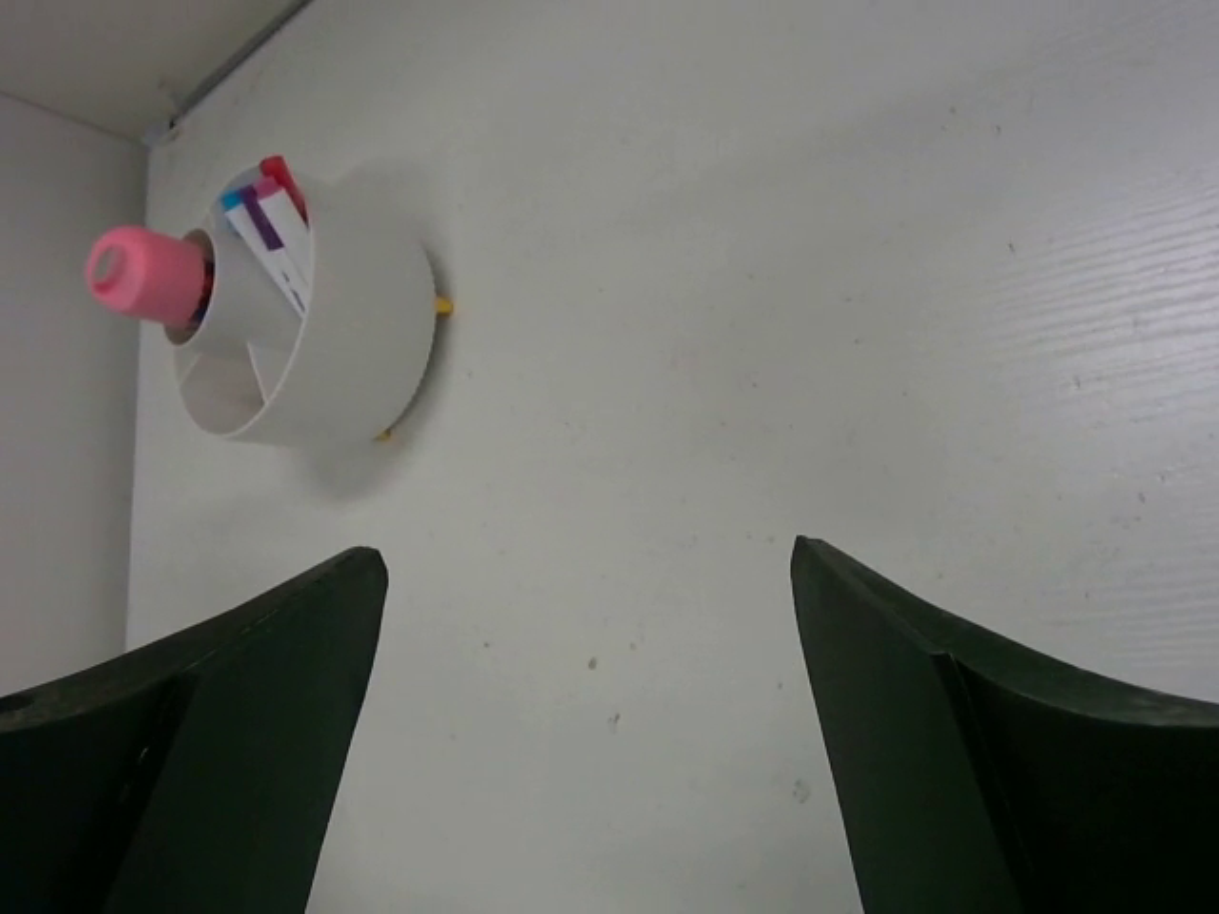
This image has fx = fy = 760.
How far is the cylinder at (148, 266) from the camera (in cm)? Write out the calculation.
Real size ≈ 4.1 cm
Endpoints: (136, 318), (157, 233)
Size in the image = √((157 - 136)² + (318 - 233)²) = 88 px
Distance = focal length · real size / size in the image = 760 · 4.1 / 88 = 35.4 cm
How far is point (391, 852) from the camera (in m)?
0.421
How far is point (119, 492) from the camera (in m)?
0.719
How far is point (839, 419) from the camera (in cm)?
29.0
